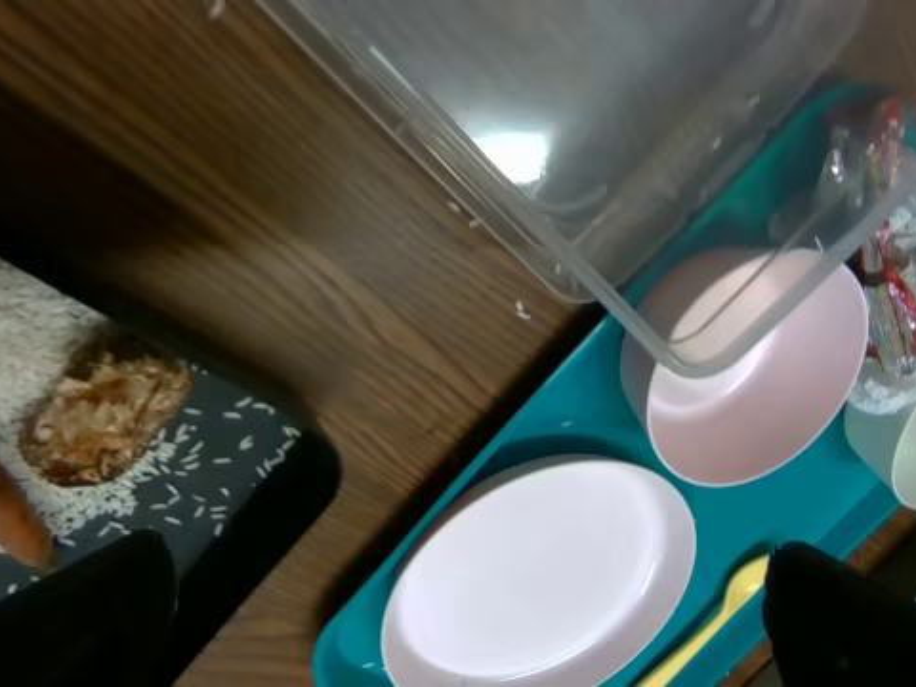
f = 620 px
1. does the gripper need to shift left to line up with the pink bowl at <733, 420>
No
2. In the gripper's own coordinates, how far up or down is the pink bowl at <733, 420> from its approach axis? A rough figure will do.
Shift 4 inches down.
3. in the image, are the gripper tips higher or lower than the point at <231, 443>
The gripper tips are lower in the image.
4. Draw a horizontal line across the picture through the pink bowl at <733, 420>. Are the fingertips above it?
No.
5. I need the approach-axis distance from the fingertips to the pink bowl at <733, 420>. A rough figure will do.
The pink bowl at <733, 420> is 8 inches ahead.
